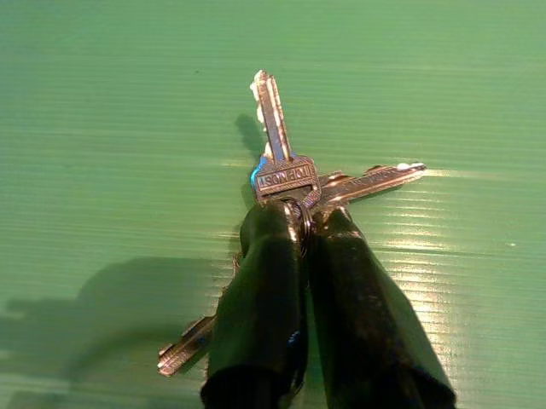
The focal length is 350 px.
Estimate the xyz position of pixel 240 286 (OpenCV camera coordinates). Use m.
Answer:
(-0.006, 0.016, 0.064)

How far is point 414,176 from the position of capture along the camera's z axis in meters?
0.11

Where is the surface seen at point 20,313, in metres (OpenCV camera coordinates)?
(-0.079, 0.037, 0.109)

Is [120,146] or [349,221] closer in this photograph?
[349,221]

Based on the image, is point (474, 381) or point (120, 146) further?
point (120, 146)

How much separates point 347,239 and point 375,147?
0.06 meters

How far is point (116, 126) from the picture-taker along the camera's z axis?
130 mm

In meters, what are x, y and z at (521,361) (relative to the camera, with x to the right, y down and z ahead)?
(0.071, 0.046, 0.098)

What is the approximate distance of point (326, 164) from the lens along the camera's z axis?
119 millimetres

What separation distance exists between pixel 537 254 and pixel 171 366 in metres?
0.12

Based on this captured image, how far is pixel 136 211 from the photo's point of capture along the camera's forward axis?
0.389ft

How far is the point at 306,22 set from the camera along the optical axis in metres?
0.14

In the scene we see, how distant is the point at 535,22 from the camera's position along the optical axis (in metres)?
0.13

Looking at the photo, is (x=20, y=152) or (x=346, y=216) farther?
(x=20, y=152)

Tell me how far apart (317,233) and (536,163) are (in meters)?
0.09

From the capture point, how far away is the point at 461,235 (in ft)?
0.37

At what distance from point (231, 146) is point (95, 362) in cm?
8.1

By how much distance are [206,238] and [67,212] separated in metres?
0.05

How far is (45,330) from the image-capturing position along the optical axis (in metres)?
0.11

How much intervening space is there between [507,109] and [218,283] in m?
0.12

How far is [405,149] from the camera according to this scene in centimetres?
12.1
